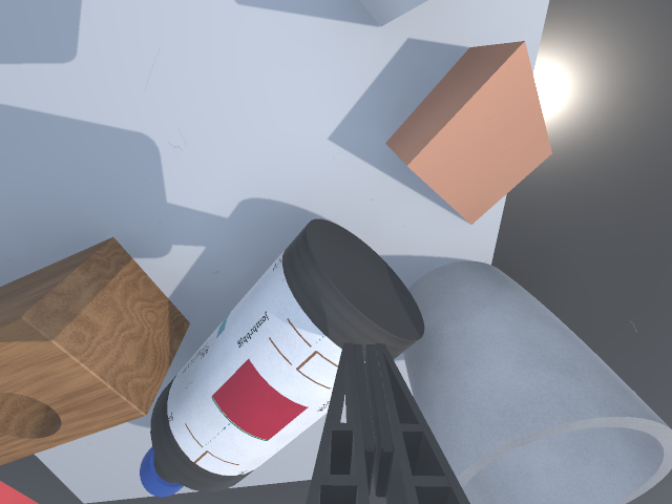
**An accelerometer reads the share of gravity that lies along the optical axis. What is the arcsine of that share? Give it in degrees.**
60

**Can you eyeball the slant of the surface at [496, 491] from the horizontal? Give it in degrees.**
89

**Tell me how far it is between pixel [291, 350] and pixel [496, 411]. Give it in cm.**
6.8

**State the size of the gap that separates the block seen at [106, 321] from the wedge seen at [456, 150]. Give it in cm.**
13.1

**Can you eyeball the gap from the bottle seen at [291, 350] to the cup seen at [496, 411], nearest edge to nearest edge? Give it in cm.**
0.8

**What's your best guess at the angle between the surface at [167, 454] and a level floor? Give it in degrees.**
38

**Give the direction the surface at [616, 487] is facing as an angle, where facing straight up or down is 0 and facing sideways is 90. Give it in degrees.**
90

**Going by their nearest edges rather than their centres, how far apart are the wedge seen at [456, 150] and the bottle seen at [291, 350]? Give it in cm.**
4.0

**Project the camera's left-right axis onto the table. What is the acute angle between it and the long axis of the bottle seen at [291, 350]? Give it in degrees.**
50

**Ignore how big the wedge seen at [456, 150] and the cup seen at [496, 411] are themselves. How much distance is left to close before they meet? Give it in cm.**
2.1

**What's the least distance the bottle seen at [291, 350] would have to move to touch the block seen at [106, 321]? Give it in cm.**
0.6

